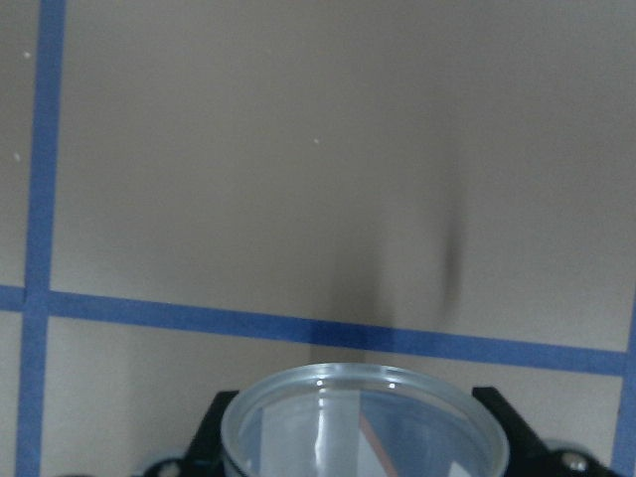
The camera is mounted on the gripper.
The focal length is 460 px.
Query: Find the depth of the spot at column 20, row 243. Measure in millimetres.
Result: 198
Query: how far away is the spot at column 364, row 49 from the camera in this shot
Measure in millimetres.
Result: 197
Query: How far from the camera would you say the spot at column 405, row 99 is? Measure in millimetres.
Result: 198
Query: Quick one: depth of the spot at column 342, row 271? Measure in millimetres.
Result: 200
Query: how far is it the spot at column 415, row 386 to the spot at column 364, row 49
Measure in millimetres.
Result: 139
